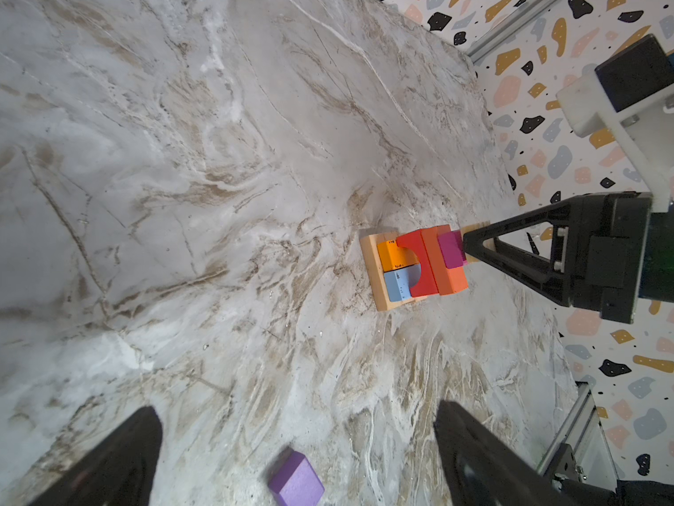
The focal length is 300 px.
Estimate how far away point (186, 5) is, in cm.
26.8
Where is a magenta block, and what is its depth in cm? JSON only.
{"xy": [450, 250], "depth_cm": 26.9}
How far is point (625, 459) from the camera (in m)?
0.616
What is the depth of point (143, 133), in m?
0.221
